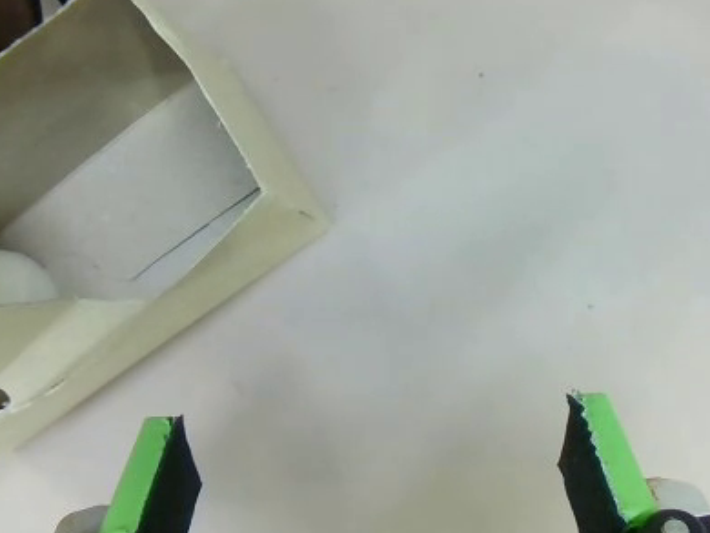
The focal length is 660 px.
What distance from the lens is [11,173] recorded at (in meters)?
0.233

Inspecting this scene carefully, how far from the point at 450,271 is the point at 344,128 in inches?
2.66

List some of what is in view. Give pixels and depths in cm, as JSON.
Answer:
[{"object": "smooth beige counter", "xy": [607, 75], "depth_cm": 23.2}, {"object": "carrier", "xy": [133, 148], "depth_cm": 26.1}]

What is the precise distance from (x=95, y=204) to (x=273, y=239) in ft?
0.328

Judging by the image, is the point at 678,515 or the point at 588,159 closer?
the point at 678,515

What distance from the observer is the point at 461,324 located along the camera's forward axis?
0.238 m

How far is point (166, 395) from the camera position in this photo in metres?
0.255

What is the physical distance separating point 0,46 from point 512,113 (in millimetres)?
195

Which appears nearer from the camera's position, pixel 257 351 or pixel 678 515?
pixel 678 515

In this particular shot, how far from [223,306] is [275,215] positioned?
0.248 ft

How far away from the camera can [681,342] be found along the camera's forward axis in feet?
0.734

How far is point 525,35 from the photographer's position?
238mm

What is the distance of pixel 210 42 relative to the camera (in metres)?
0.259

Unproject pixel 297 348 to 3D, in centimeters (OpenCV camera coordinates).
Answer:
(-2.2, 3.1, 24.7)

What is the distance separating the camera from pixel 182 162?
0.257 meters

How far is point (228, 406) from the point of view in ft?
0.822

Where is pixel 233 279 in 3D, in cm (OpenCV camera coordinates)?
(-4.2, 0.5, 22.8)
